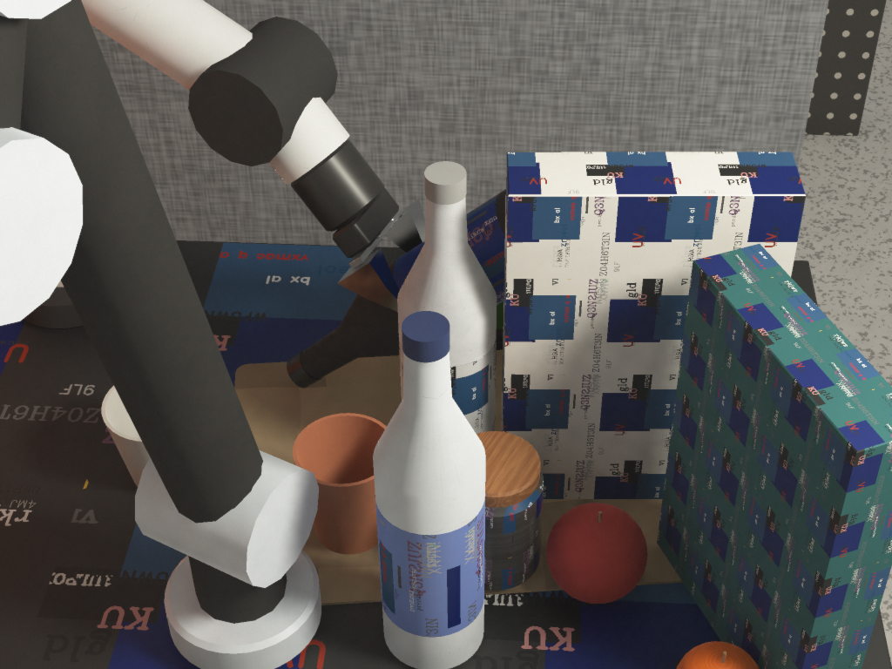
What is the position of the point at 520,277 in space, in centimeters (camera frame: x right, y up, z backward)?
(5.4, 4.1, -102.5)

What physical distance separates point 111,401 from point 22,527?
0.126m

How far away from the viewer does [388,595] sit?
1017 millimetres

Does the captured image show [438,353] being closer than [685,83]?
Yes

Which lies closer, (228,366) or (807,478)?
(807,478)

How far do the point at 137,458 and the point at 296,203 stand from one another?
1.800 ft

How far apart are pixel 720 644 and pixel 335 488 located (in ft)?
0.993

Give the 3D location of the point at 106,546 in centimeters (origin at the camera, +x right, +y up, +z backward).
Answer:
(-27.4, -17.1, -114.7)

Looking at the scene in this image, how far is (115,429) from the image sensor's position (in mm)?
1136

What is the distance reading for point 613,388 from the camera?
1.095 m

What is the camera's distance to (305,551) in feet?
3.731

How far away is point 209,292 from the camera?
139.5 cm

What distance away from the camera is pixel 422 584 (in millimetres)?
985

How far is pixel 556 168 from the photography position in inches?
39.50

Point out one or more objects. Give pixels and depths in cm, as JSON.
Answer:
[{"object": "box", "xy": [619, 297], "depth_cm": 103.6}, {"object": "bottle", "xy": [430, 510], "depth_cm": 93.5}]

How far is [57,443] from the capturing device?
48.70 inches

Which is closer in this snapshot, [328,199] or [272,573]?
[272,573]

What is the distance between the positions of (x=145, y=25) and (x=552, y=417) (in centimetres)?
44.3
